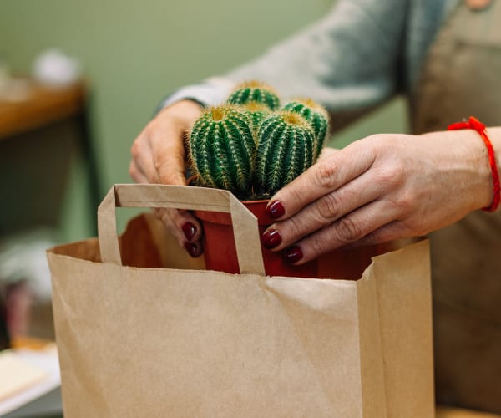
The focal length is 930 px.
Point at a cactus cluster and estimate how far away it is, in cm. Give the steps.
Position in the image: (256, 142)
Edge pixels: (191, 160), (326, 120)
Span in the image = sqrt((326 - 191)^2 + (160 - 120)^2) = 141 px
Actual span ≈ 9.5 cm
Distance from the camera = focal length * actual span / span in the image = 930 * 9.5 / 141 = 62.7 cm
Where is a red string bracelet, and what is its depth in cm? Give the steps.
Position in the image: (491, 155)
Edge pixels: (469, 117), (498, 205)
Span in the image = sqrt((498 - 469)^2 + (205 - 117)^2) = 93 px
Actual span ≈ 6.7 cm
Distance from the camera = focal length * actual span / span in the image = 930 * 6.7 / 93 = 67.0 cm
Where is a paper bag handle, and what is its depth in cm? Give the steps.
Position in the image: (179, 202)
Edge pixels: (99, 206), (256, 227)
Span in the image = sqrt((256 - 99)^2 + (227 - 206)^2) = 158 px
Actual span ≈ 10.3 cm
Distance from the camera = focal length * actual span / span in the image = 930 * 10.3 / 158 = 60.6 cm
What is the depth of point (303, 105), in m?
0.662
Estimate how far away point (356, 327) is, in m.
0.567
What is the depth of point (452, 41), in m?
0.910
